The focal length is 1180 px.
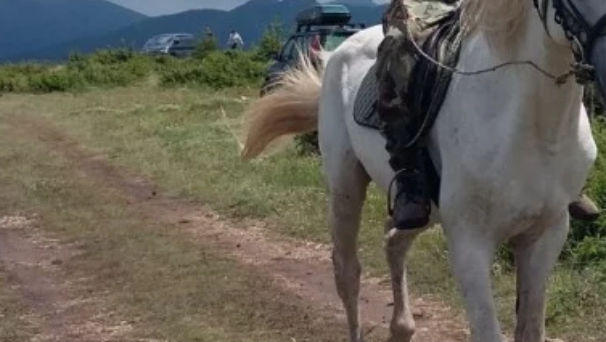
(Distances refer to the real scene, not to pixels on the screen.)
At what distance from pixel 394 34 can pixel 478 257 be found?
1.16m

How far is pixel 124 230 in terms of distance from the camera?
34.9ft

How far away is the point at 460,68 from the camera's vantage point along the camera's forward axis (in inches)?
183

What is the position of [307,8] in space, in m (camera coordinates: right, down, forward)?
(0.12, -3.89, 28.31)

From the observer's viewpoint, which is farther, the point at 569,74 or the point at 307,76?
the point at 307,76

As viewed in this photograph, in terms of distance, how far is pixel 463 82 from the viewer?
181 inches

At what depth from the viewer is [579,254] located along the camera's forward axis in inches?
316

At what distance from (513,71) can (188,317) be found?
370 cm

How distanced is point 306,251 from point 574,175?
5.21 metres

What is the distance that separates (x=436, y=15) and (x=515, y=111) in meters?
1.00

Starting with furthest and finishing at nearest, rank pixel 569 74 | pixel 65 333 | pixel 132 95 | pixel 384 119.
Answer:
pixel 132 95
pixel 65 333
pixel 384 119
pixel 569 74

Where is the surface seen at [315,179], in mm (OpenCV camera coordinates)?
(136, 84, 12464)

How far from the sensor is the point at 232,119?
1948 cm

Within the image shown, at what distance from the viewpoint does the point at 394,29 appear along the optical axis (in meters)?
5.15

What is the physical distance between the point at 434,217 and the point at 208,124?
13.5 metres

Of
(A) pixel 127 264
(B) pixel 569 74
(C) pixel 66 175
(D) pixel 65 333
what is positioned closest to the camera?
(B) pixel 569 74

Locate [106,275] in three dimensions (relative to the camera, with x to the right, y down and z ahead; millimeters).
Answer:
(-1462, 779, 8873)

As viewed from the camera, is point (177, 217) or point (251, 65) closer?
point (177, 217)

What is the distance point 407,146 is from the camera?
16.1 feet

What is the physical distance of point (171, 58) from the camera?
112 ft

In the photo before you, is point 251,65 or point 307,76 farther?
point 251,65

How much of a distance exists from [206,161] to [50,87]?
641 inches

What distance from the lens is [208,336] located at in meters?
7.00
